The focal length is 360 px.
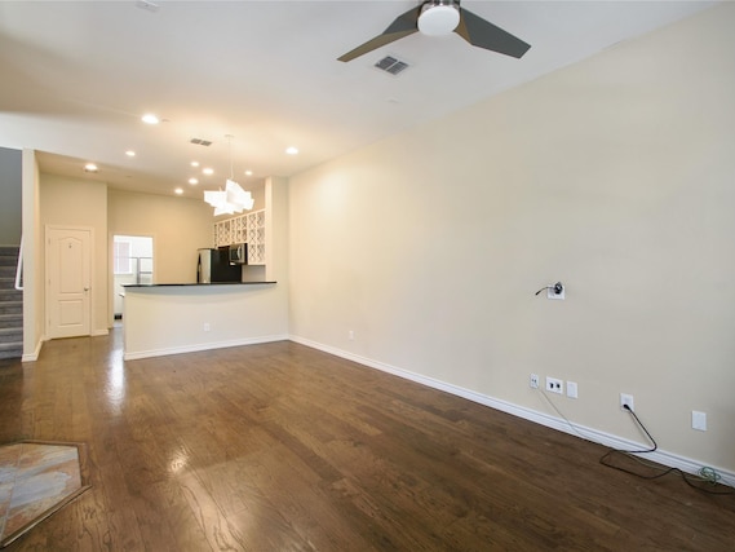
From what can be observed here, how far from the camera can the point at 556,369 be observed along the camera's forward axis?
9.99 ft

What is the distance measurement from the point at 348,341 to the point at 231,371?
63.5 inches

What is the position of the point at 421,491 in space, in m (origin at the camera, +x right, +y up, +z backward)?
(0.31, -1.25, -2.12)

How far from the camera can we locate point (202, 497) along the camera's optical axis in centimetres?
201

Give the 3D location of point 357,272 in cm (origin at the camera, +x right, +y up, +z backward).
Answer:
(-15, 5, -501)

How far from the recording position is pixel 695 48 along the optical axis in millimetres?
2421

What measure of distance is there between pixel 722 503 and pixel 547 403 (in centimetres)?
111

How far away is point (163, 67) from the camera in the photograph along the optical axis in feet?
9.35

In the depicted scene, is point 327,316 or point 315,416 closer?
point 315,416

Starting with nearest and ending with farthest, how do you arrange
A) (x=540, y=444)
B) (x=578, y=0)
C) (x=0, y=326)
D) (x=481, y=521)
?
1. (x=481, y=521)
2. (x=578, y=0)
3. (x=540, y=444)
4. (x=0, y=326)

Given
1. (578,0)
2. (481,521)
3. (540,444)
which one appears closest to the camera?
(481,521)

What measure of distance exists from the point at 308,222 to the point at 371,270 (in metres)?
1.76

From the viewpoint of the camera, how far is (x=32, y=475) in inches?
85.7

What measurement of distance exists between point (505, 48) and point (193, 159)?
15.2ft

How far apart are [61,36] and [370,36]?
7.07ft

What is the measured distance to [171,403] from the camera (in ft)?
11.0

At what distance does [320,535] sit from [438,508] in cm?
65

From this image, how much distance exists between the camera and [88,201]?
658 centimetres

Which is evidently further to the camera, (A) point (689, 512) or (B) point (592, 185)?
(B) point (592, 185)

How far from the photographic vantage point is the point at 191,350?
214 inches

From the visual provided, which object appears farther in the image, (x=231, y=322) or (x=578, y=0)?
(x=231, y=322)

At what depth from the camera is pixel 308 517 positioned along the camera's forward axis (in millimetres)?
1875

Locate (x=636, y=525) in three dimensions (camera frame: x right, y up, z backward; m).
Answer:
(1.37, -1.27, -1.92)
